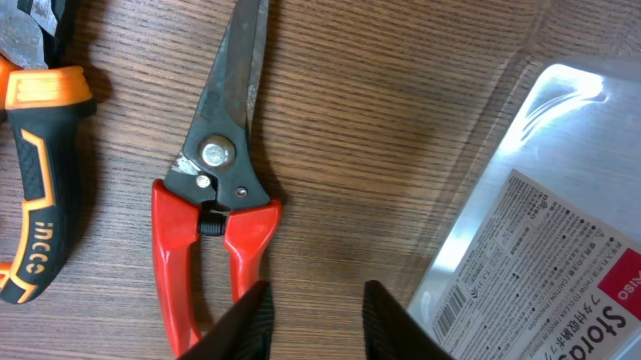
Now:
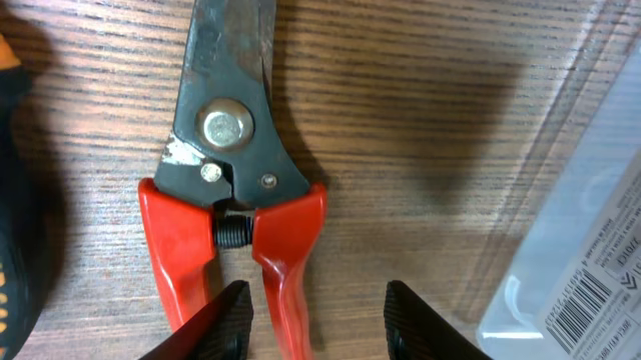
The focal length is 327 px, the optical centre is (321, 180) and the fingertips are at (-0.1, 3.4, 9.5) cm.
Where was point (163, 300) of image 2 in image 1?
[155, 270]
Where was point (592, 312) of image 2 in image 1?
[455, 314]
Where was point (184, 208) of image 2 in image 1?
[181, 203]
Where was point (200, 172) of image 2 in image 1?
[196, 180]
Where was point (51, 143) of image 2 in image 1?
[97, 147]
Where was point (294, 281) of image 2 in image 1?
[251, 266]
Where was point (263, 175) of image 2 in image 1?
[238, 188]
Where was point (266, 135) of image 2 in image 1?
[243, 162]
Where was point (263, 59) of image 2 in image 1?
[247, 114]
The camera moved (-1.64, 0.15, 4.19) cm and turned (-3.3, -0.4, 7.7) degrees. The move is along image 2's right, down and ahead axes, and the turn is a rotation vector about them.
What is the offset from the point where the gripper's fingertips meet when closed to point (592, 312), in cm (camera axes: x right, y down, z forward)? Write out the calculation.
Match in image 1: (455, 314)
Lens distortion: small
Corrected for the turn = (455, 314) rotated by (3.3, 0.4, -7.7) degrees = (470, 274)
Parallax in x = 470 − 592 = -122 px
Pixels from centre = 470 − 321 = 149 px
Depth = (focal length × move right − pixels from centre × move ahead) / parallax = (327 × (-1.64) − 149 × 4.19) / (-122) = (-536.28 − 624.31) / (-122) = -1160.59 / (-122) = 9.5 cm
Right of the camera = (x − centre x) × depth / focal length = (592 − 321) × 9.5 / 327 = 7.9 cm
Down from the camera = (y − centre y) × depth / focal length = (312 − 180) × 9.5 / 327 = 3.8 cm
From the fingertips = (right, down, depth) − fingertips = (7.9, 3.8, 9.5) − (-0.1, 3.4, 9.5) = (8.0, 0.4, 0.0) cm
Between the fingers? no
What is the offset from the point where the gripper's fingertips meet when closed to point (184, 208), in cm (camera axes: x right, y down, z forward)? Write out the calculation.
Match in image 1: (181, 203)
Lens distortion: small
Corrected for the turn = (181, 203) rotated by (3.3, 0.4, -7.7) degrees = (187, 202)
Parallax in y = 202 − 208 = -6 px, too small to triangulate
Estimated depth ≈ 9.1 cm
Right of the camera = (x − centre x) × depth / focal length = (184 − 321) × 9.1 / 327 = -3.8 cm
Down from the camera = (y − centre y) × depth / focal length = (208 − 180) × 9.1 / 327 = 0.8 cm
From the fingertips = (right, down, depth) − fingertips = (-3.8, 0.8, 9.1) − (-0.1, 3.4, 9.5) = (-3.7, -2.6, -0.4) cm
Between the fingers? no
